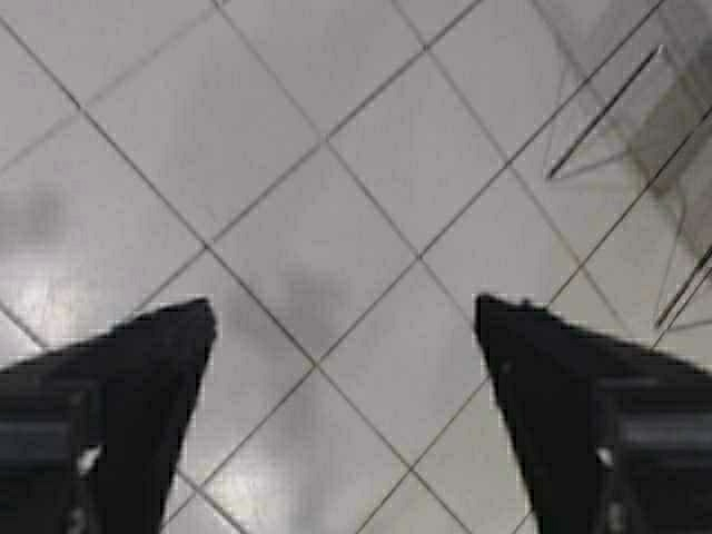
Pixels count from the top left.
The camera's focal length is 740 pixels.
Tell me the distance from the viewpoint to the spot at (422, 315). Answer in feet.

The spot at (422, 315) is at a depth of 4.4 ft.

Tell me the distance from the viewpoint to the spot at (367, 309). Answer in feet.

The spot at (367, 309) is at a depth of 4.2 ft.

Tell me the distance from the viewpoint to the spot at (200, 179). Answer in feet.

The spot at (200, 179) is at a depth of 3.8 ft.

